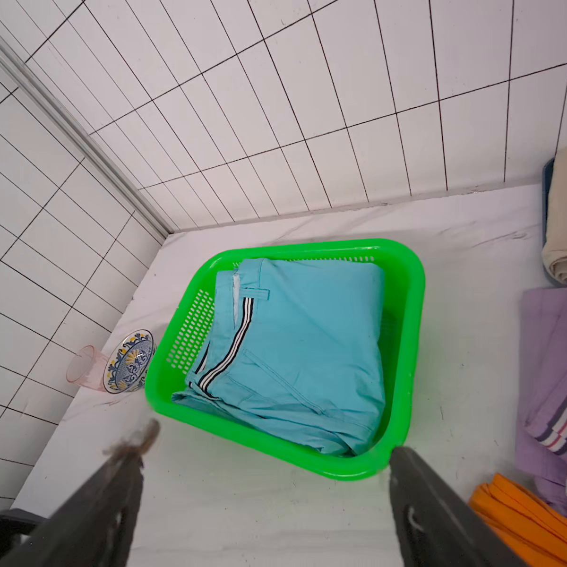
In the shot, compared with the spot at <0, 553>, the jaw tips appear higher.
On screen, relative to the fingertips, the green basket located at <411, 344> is higher.
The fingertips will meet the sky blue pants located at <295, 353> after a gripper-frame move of 3.2cm to the right, 17.3cm down and 26.9cm forward.
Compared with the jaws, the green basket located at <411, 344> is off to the right.
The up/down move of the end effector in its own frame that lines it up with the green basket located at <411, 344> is 10.6cm down.
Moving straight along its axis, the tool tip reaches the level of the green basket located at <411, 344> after 19.9cm.
